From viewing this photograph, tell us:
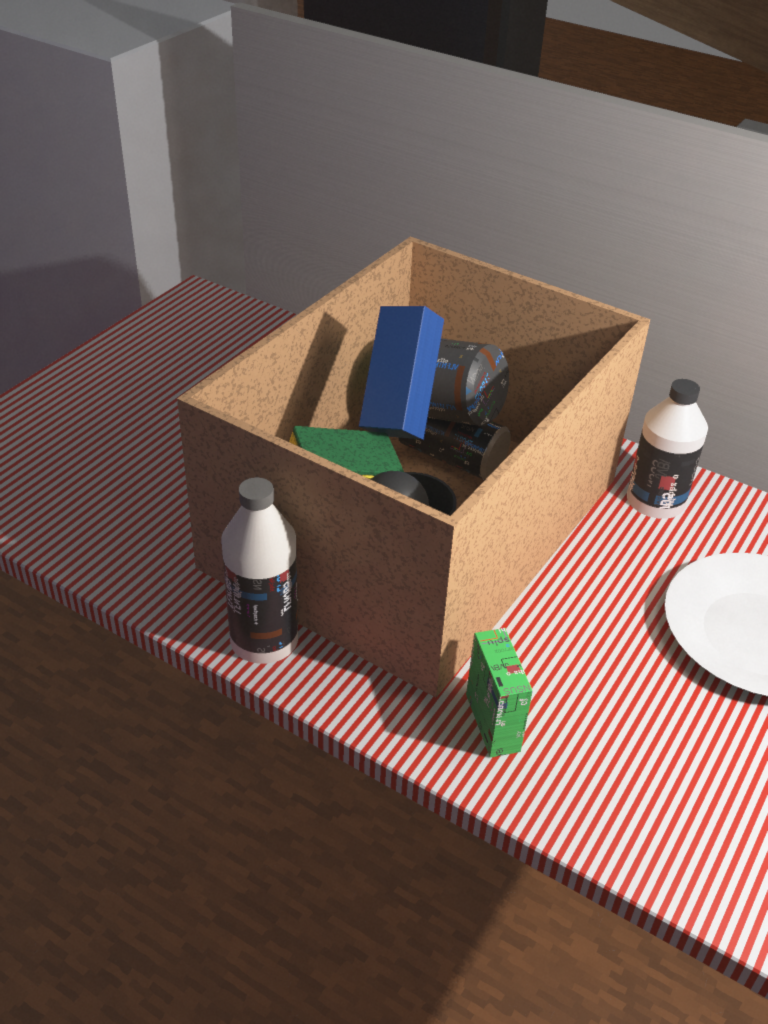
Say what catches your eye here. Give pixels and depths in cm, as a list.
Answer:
- bottle (260, 577): 98.8 cm
- box (498, 692): 93.7 cm

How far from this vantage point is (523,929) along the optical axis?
1.811 m

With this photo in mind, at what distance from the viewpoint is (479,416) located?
1.183m

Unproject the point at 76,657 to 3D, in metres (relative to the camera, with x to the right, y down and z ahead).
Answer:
(-0.621, 0.294, 2.214)

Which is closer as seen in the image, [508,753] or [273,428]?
[508,753]

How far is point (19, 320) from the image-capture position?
2103mm

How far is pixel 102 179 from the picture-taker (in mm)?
1757

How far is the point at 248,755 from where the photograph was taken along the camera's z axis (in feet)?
6.726

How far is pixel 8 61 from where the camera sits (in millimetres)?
1725

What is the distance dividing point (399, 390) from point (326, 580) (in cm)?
20.1

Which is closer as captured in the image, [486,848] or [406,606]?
[406,606]

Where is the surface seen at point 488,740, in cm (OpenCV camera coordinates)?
(9.4, 20.6, 98.9)

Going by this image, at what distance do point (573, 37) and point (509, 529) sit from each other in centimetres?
476.6

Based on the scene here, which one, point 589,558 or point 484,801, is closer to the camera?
point 484,801

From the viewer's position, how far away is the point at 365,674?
1.060 meters

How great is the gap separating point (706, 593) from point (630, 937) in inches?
35.62

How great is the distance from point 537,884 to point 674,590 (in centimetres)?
92.6

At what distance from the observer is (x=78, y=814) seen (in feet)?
6.375
